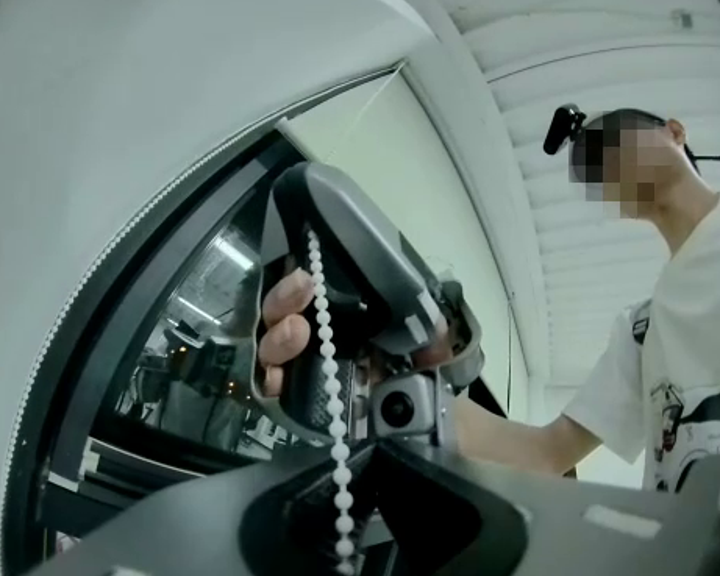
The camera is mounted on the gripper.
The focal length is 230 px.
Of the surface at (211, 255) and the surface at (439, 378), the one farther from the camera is the surface at (211, 255).
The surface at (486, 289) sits 109.0 cm from the camera.
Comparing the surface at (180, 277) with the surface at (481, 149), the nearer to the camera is the surface at (180, 277).
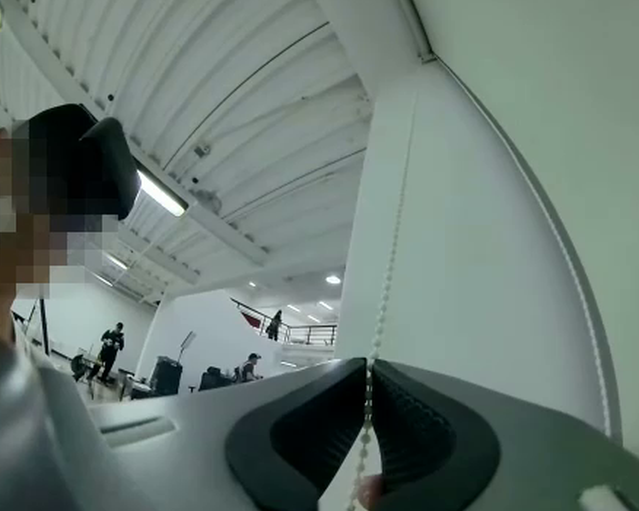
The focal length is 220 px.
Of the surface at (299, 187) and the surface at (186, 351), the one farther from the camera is the surface at (186, 351).
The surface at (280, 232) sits 215.3 cm from the camera.
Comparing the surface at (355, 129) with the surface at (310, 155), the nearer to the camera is the surface at (355, 129).
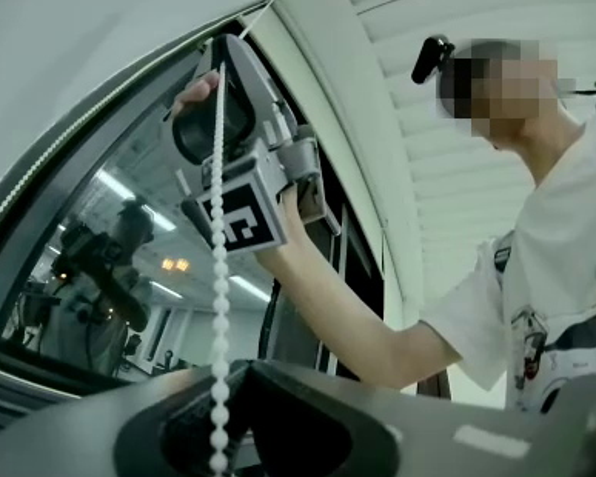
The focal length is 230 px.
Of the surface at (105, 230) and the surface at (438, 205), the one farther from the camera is the surface at (438, 205).
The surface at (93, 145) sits 17.2 cm from the camera.
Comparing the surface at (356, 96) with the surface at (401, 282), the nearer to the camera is the surface at (356, 96).
